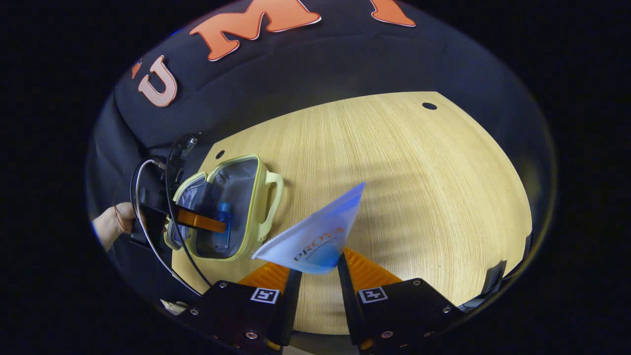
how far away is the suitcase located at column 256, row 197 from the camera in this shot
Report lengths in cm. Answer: 30.4 cm
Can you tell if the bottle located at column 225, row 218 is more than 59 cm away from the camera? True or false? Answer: false
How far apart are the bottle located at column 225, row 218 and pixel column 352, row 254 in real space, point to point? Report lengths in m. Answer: 0.372 m
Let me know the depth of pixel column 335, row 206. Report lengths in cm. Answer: 9.7 cm
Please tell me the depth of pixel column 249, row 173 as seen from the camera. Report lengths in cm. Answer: 42.4 cm
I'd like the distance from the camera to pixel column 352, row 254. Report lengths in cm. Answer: 12.3 cm
